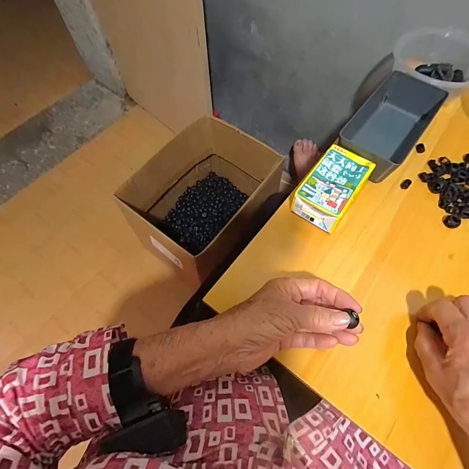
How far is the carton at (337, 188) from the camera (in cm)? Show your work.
Edge pixels: (354, 153), (308, 222)
True size ≈ 10.9 cm
Size in pixels = sqrt((354 - 308)^2 + (222 - 153)^2) = 83 px
Focal length ≈ 290 px
Distance from the camera = focal length * true size / size in pixels = 290 * 10.9 / 83 = 38.1 cm
